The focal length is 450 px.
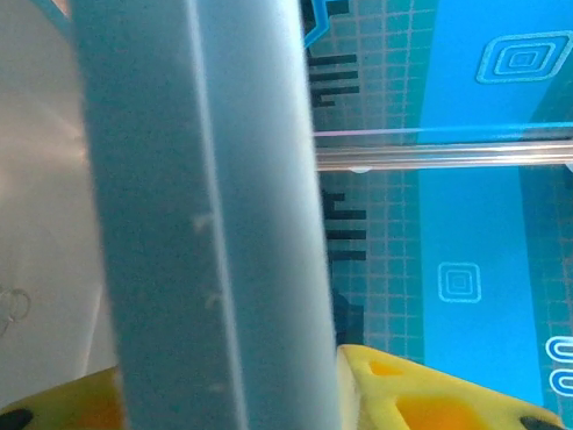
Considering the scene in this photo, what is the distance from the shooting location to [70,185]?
1.224 ft

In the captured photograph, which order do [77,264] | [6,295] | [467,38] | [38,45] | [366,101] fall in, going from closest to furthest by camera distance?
[38,45] < [6,295] < [77,264] < [467,38] < [366,101]

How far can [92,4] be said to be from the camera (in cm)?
4.7

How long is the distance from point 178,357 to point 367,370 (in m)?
0.039

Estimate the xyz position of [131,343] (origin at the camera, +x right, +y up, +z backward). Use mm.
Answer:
(-17, -14, -50)

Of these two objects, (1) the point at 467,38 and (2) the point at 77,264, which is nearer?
(2) the point at 77,264

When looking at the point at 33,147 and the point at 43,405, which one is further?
the point at 33,147

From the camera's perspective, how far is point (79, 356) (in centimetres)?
32.7

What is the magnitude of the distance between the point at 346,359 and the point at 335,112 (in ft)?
2.588

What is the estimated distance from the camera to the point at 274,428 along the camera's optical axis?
0.054 m

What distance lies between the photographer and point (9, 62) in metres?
0.234

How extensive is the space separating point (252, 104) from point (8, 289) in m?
0.328

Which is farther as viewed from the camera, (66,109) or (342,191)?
(342,191)

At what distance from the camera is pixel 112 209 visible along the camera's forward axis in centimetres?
4.9

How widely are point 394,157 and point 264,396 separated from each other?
0.938 meters

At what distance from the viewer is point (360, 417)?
0.068 metres

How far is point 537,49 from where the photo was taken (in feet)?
2.114

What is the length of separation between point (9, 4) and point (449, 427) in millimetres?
236

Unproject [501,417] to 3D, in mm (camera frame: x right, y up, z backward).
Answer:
(30, -28, -64)

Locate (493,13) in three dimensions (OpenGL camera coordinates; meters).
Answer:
(0.267, 0.260, -0.582)

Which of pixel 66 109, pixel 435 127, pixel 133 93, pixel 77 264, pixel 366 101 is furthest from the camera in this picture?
pixel 435 127

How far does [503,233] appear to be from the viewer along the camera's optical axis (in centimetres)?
87.5

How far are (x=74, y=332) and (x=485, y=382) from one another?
2.355ft
